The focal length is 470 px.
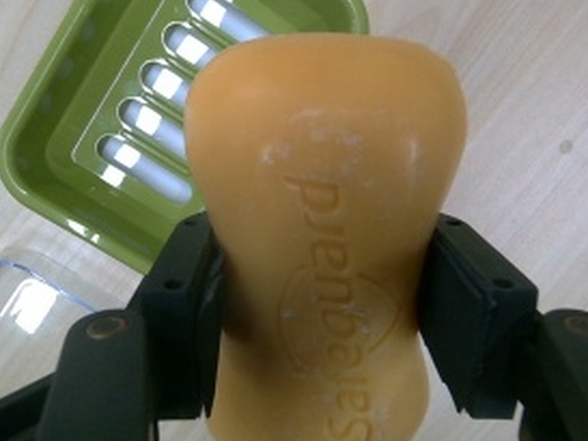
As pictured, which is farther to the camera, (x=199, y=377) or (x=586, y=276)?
(x=586, y=276)

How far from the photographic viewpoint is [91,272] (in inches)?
7.95

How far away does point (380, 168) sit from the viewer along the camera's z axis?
0.074m

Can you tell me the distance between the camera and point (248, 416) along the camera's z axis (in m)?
0.090

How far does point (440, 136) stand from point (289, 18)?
5.25 inches

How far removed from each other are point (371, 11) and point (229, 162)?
153mm

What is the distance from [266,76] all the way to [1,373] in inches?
8.06

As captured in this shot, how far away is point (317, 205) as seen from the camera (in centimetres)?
7.5

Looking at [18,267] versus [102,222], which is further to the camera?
[18,267]

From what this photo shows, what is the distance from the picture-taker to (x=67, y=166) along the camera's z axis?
18.0cm

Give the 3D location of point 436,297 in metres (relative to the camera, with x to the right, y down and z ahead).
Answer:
(0.026, 0.014, 0.088)

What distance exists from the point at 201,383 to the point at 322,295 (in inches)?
0.97

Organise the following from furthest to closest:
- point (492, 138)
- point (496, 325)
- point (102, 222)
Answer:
point (492, 138) → point (102, 222) → point (496, 325)

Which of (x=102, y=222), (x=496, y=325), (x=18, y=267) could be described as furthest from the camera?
(x=18, y=267)

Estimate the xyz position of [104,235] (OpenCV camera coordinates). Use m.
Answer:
(-0.070, 0.006, 0.168)

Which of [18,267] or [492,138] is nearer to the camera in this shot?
[18,267]

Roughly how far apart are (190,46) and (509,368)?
162 millimetres

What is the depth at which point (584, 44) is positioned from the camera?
21.2 centimetres

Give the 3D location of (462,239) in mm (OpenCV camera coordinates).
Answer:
(31, 4, 88)

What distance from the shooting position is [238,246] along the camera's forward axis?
0.268 ft

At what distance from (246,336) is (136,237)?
109 mm

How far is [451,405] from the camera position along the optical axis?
23.9 centimetres

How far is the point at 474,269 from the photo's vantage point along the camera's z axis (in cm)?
7.8
